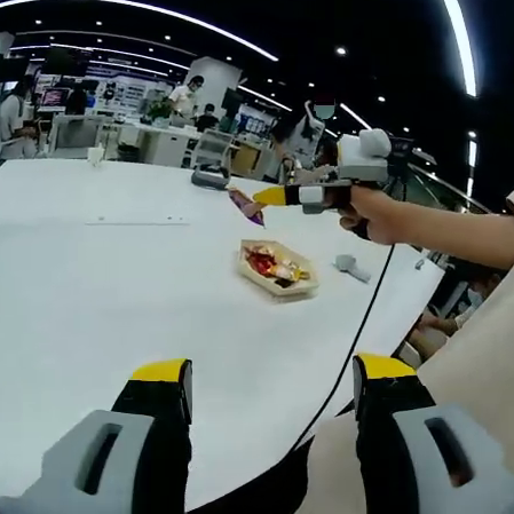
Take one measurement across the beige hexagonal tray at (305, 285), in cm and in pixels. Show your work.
Physical size ~ 20.7 cm
Opposite edges: (241, 247), (313, 290)
Apparent size = sqrt((313 - 241)**2 + (290 - 247)**2) = 84 px
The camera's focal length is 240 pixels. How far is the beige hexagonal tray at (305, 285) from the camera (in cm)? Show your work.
Depth = focal length * physical size / apparent size = 240 * 20.7 / 84 = 59.1 cm
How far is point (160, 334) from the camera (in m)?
0.312
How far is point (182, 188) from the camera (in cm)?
87.9
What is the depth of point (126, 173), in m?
0.815
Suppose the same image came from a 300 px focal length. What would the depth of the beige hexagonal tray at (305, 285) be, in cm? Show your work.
Depth = focal length * physical size / apparent size = 300 * 20.7 / 84 = 73.9 cm
